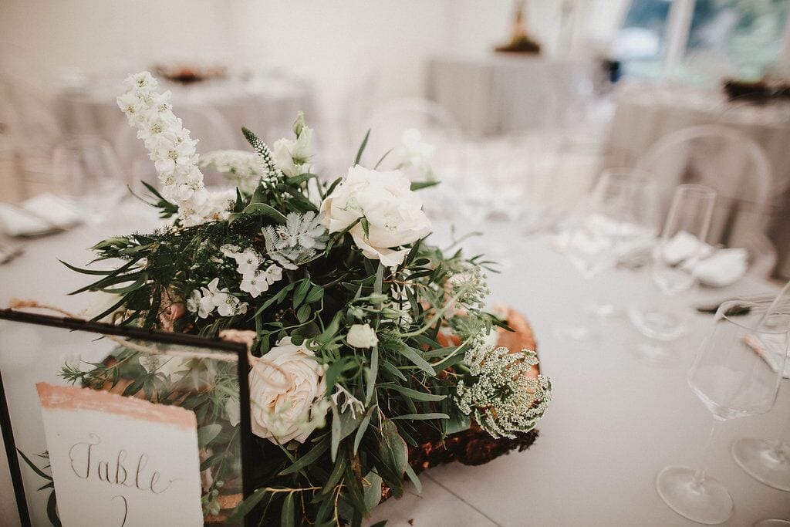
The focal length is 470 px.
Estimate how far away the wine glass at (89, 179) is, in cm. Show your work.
Opposite edges: (89, 133), (89, 225)
Real size ≈ 22.3 cm
Size in the image = 225 - 133 = 92 px
Distance from the camera = focal length × real size / size in the image = 470 × 22.3 / 92 = 113.9 cm
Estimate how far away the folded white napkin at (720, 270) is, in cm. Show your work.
Opposite edges: (698, 282), (746, 250)
Real size ≈ 14.9 cm
Size in the image = √((746 - 698)² + (282 - 250)²) = 58 px
Distance from the camera = focal length × real size / size in the image = 470 × 14.9 / 58 = 120.7 cm
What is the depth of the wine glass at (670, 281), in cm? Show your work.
Opposite edges: (709, 187), (644, 354)
Real size ≈ 40.6 cm
Size in the image = √((709 - 644)² + (354 - 187)²) = 179 px
Distance from the camera = focal length × real size / size in the image = 470 × 40.6 / 179 = 106.6 cm
